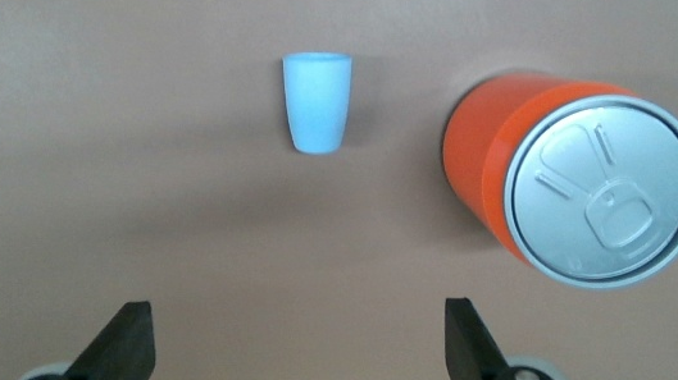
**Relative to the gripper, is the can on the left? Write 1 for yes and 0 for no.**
0

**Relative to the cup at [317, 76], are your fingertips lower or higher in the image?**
lower

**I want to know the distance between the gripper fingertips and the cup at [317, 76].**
38.0 cm

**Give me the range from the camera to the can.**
40.0 cm

